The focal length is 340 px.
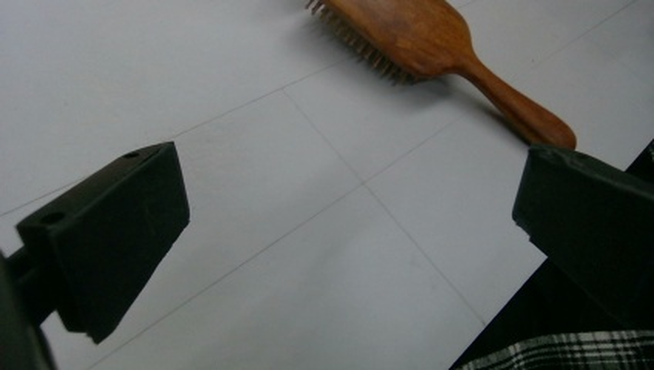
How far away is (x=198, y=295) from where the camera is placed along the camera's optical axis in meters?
0.170

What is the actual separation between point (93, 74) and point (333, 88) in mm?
164

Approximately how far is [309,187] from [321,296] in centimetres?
6.6

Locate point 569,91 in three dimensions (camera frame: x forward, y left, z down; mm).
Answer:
(292, -214, -83)

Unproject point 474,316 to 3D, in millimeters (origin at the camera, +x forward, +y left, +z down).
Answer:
(189, -84, 75)

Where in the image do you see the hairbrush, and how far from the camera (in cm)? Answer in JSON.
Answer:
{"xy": [417, 34], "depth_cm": 23.3}

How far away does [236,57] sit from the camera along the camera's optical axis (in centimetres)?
25.0

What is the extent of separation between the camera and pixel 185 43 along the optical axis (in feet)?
0.813

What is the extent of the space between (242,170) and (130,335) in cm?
10.3

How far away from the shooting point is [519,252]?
8.38 inches

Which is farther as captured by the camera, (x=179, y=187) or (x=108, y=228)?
(x=179, y=187)

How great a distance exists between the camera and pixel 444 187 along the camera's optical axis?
22.6 centimetres

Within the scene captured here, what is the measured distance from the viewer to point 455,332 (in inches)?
7.24

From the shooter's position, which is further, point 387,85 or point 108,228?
point 387,85

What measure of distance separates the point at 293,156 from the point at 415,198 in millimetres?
84

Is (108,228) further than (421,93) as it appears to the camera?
No

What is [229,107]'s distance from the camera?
0.228m

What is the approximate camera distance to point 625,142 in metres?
0.274
